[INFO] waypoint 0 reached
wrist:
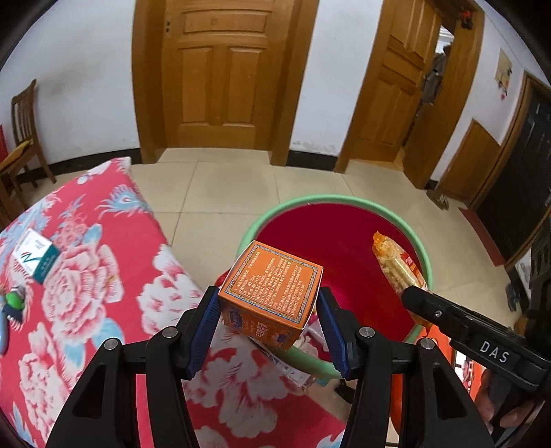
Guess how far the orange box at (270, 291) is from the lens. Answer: 11.0 cm.
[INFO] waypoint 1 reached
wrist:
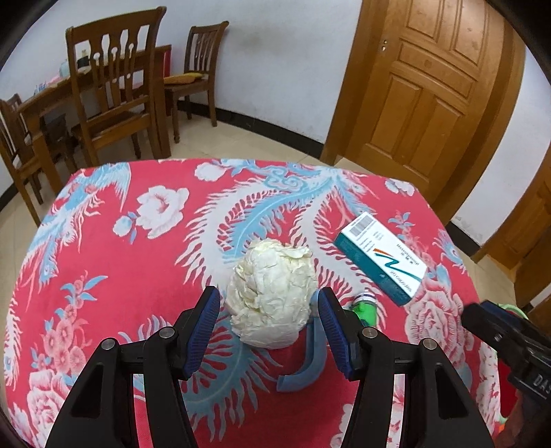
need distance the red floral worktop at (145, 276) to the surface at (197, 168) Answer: 15.0 cm.
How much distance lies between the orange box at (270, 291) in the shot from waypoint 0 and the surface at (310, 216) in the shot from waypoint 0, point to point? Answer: 22.3 cm.
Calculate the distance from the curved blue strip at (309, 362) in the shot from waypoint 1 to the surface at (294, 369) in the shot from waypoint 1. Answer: 1.6 cm.
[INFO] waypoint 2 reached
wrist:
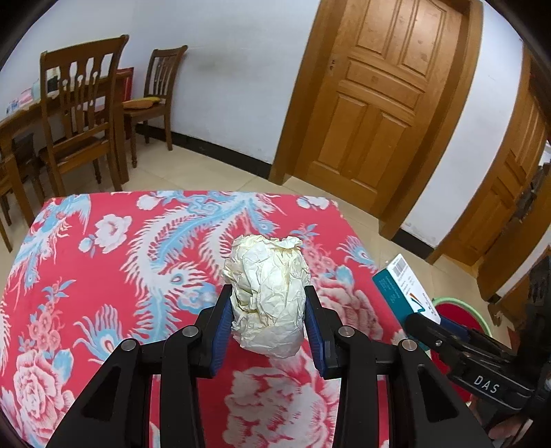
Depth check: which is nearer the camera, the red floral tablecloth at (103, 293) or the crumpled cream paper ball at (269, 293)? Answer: The crumpled cream paper ball.
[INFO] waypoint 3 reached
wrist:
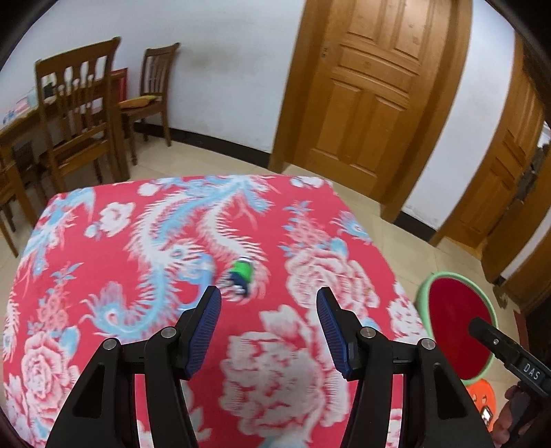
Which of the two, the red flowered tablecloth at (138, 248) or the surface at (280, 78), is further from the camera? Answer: The surface at (280, 78).
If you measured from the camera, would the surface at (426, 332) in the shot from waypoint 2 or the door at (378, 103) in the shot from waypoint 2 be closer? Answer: The surface at (426, 332) in the shot from waypoint 2.
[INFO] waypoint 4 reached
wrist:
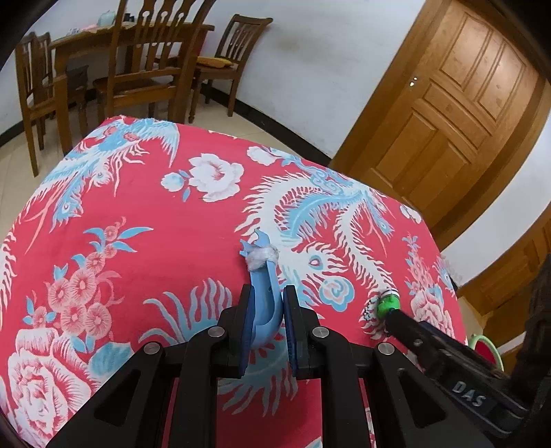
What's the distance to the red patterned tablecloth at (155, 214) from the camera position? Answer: 15.0 cm.
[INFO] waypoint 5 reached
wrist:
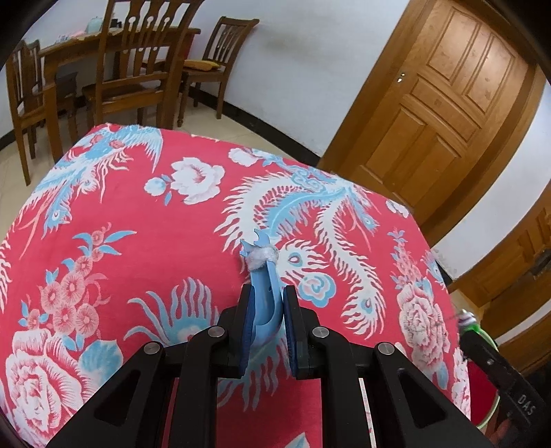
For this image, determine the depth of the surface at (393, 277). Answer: 21.6 cm.
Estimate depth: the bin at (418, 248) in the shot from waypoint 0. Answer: 23.7 cm.
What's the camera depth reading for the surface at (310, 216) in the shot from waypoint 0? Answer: 31.7 cm.
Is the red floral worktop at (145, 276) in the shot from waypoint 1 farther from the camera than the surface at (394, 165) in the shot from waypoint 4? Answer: No.
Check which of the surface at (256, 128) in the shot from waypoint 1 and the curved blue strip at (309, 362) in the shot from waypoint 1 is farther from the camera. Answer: The surface at (256, 128) in the shot from waypoint 1.
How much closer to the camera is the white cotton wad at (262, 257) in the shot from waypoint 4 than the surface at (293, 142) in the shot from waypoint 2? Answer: 116.8 cm.
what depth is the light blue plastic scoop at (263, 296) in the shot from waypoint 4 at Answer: 13.1 cm.
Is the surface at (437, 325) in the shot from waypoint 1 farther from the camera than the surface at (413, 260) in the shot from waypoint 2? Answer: No.
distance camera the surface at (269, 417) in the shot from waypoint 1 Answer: 9.7 cm.
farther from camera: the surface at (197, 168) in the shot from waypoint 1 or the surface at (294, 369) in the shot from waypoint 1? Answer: The surface at (197, 168) in the shot from waypoint 1.
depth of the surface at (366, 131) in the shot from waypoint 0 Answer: 144.4 cm.
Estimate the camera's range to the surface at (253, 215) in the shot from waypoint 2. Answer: 32.0 cm.
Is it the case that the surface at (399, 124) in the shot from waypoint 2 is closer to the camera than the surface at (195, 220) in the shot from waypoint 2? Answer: No.
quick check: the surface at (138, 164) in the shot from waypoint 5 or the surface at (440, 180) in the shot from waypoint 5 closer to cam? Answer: The surface at (138, 164) in the shot from waypoint 5.
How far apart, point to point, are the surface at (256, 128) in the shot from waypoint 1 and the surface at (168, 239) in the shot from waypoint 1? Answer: 156.0 cm.
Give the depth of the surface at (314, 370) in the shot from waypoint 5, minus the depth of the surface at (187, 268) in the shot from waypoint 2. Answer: -16.1 cm.
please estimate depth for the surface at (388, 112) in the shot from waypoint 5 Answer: 108.8 cm.
